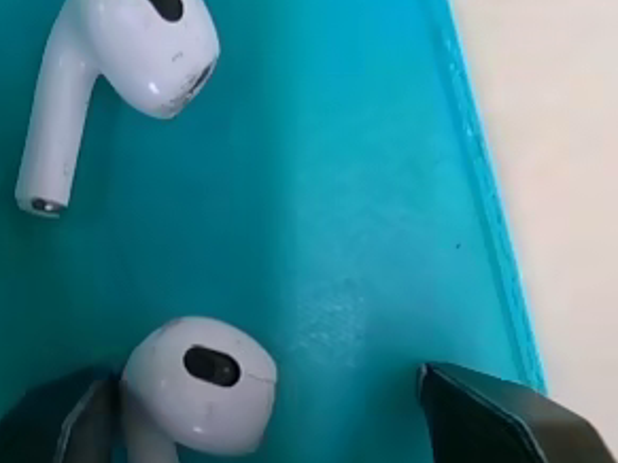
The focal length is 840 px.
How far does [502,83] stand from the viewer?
111 mm

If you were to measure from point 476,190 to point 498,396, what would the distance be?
0.105 feet

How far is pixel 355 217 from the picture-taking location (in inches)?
4.13

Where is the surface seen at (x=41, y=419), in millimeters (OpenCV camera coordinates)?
(-25, 17, 75)

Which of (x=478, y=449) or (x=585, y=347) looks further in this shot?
(x=585, y=347)

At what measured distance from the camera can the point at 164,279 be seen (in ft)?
0.325

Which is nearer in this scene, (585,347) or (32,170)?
(32,170)

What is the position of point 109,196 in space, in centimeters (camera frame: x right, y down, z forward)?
(-2.4, -0.4, 9.9)

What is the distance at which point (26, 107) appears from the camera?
97mm

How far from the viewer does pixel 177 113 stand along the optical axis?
93 millimetres

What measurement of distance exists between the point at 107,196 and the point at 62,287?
0.012 m

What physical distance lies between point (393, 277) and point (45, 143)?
45mm

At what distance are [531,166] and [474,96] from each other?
12mm

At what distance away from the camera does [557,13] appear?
114 millimetres

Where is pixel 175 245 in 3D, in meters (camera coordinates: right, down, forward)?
(-0.016, 0.002, 0.100)

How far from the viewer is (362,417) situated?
10.3cm

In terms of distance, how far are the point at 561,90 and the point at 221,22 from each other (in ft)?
0.147

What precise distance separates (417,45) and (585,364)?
47 millimetres

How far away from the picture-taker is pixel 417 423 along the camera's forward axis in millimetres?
104

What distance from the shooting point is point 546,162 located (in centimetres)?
11.3
